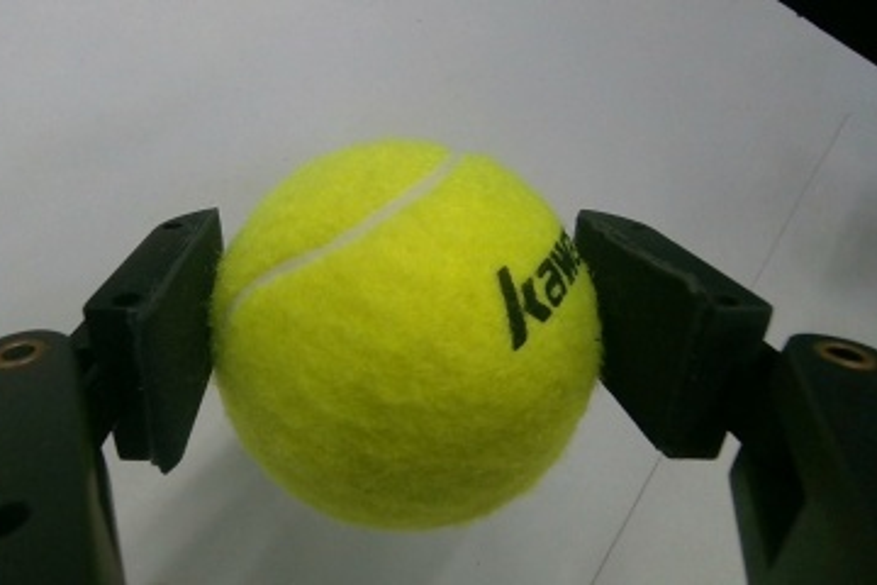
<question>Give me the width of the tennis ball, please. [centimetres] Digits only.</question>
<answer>5.3</answer>
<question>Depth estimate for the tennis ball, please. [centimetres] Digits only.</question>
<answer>5.9</answer>
